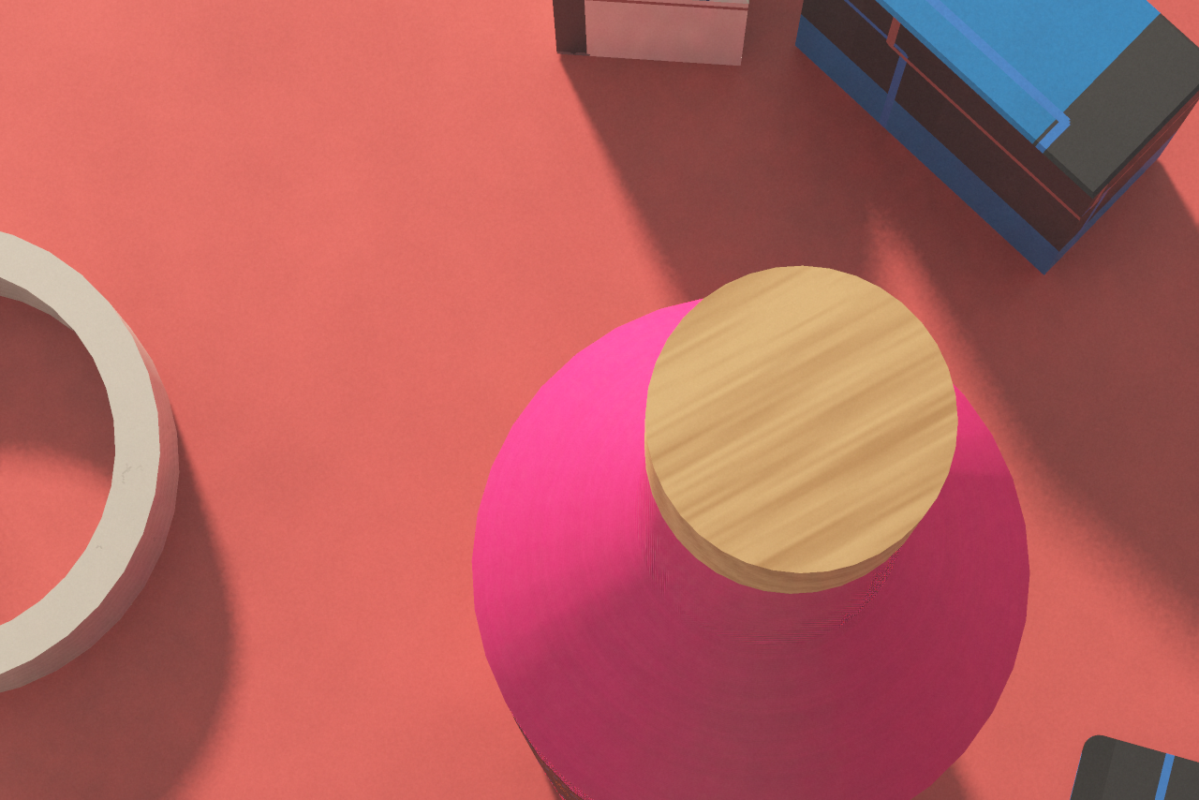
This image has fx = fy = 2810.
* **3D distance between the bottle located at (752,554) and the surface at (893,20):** 27.6 centimetres.
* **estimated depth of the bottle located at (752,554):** 26.8 centimetres.
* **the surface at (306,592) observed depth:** 57.0 centimetres.
